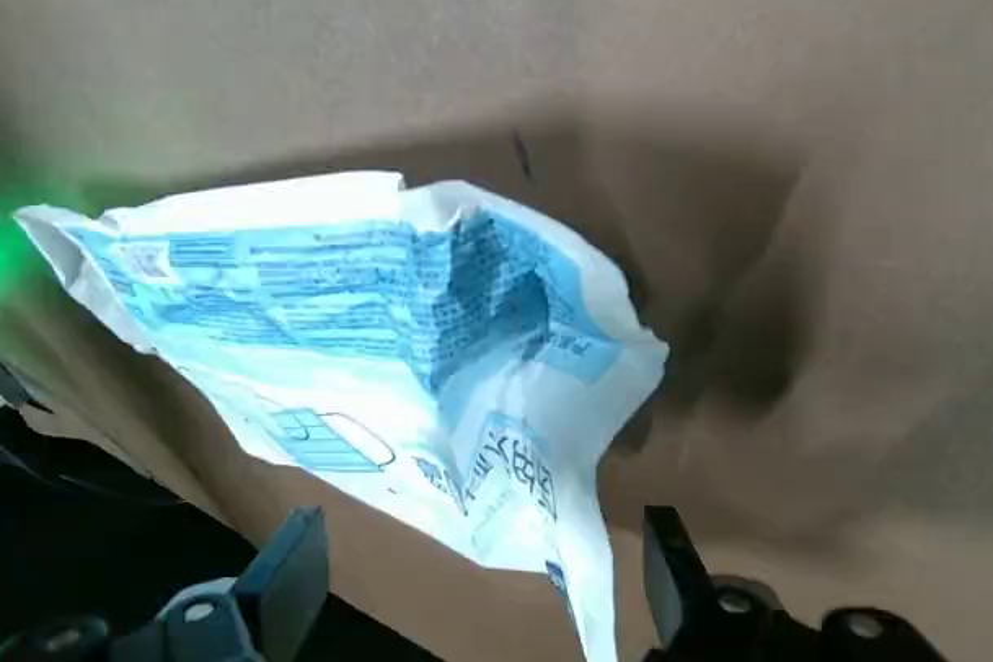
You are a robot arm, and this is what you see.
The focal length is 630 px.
<question>What's the left-right separation from the fingertips to the glossy packet at (374, 346)? Answer in inches.</question>
<answer>That's 1.0 inches left.</answer>
<question>Quick one: depth of the glossy packet at (374, 346)? Answer in inches.</question>
<answer>Depth: 5.6 inches.</answer>
